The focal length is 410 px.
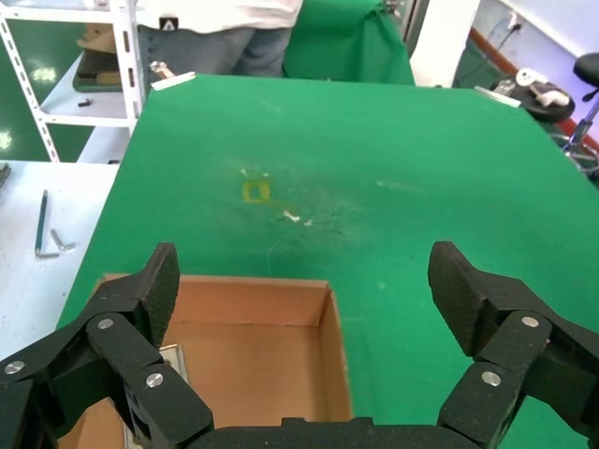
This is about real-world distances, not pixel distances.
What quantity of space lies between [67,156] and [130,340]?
1.884 meters

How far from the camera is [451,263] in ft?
0.471

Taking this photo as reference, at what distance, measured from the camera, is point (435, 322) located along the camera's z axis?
375mm

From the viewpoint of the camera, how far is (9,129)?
5.568 ft

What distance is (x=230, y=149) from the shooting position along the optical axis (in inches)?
20.62

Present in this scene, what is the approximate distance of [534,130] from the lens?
647 mm

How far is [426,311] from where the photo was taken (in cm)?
38.2

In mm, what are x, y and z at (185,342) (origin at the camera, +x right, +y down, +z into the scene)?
(-95, 98, 331)

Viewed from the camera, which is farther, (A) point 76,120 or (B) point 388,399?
(A) point 76,120

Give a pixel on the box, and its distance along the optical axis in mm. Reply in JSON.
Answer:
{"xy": [270, 303], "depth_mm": 336}

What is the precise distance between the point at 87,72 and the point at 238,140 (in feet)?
4.357

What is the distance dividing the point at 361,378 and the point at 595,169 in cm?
208.0

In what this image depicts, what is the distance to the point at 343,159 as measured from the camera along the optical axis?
1.759 ft

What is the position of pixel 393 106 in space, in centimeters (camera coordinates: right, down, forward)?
(14.7, -18.6, 65.2)

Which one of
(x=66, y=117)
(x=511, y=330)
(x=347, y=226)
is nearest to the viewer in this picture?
(x=511, y=330)

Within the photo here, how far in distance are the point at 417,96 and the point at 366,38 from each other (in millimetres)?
541

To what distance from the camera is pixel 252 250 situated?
16.06 inches

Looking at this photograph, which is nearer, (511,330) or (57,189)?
(511,330)
